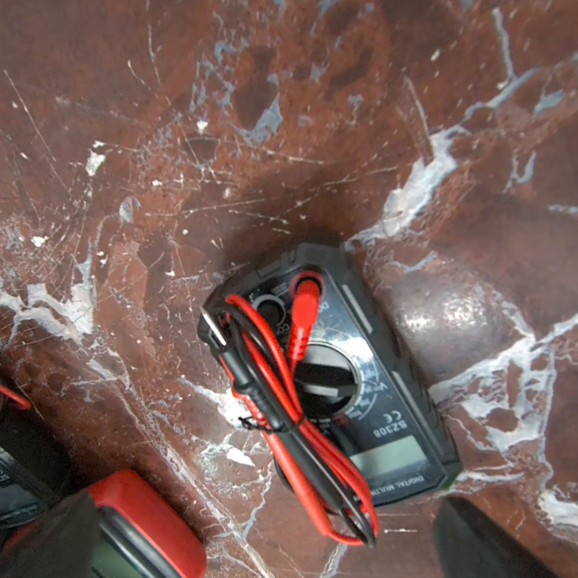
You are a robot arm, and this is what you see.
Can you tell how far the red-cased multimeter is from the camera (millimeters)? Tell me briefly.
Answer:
Looks like 215 millimeters.
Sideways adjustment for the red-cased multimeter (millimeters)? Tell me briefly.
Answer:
Approximately 67 millimeters to the left.
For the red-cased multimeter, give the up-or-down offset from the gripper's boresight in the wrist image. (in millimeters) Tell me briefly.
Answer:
132 millimeters down in the tool frame.
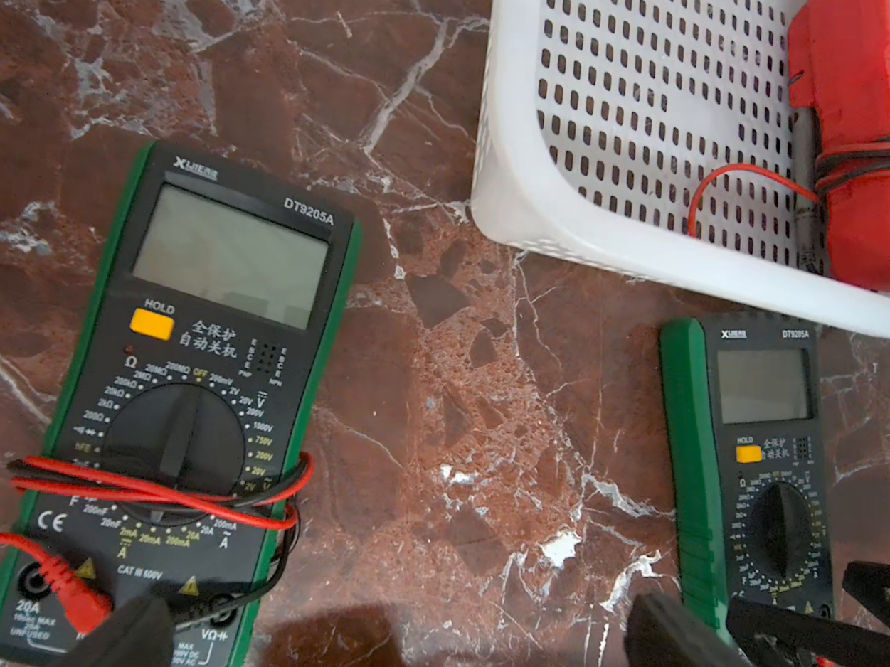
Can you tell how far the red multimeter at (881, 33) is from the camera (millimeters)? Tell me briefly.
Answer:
Looks like 245 millimeters.
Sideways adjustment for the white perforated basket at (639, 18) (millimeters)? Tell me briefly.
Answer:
Approximately 135 millimeters to the right.
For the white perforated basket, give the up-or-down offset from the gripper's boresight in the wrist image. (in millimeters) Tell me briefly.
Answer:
122 millimeters up in the tool frame.
